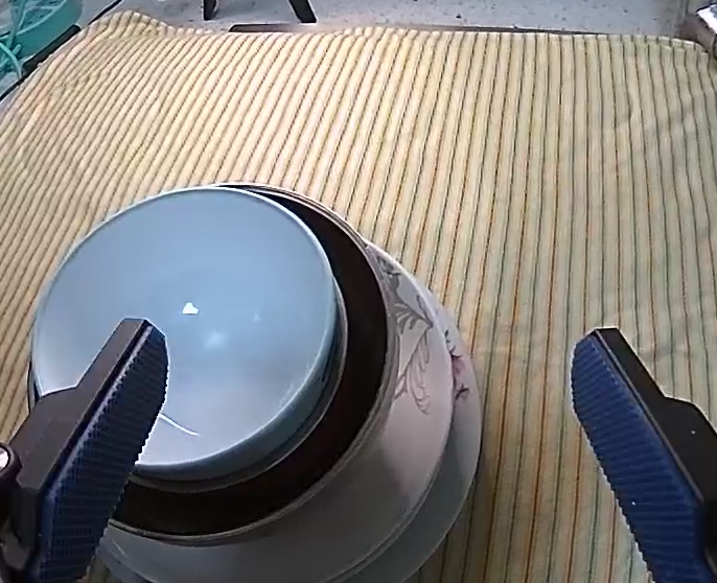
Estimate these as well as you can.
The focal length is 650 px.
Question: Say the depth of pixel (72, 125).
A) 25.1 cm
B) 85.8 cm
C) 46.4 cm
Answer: C)

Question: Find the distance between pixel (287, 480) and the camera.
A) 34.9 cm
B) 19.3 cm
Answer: B)

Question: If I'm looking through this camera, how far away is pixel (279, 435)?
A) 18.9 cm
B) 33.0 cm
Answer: A)

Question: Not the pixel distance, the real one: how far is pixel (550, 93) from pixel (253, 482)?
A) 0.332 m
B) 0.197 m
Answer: A)

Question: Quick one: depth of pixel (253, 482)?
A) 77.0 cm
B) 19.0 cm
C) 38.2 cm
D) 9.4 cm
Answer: B)

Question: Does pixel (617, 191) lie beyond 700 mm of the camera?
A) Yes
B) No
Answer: B)

